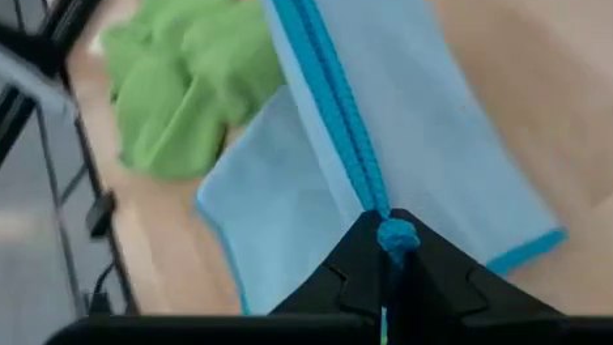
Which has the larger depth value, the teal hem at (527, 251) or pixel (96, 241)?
I'd go with pixel (96, 241).
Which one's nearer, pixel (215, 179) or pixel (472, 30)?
That's pixel (472, 30).
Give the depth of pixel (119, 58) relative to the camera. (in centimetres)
Somewhere near 42.2 cm.
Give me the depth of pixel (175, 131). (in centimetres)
Its depth is about 38.8 cm.
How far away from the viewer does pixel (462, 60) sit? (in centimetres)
Depth: 25.4 cm.
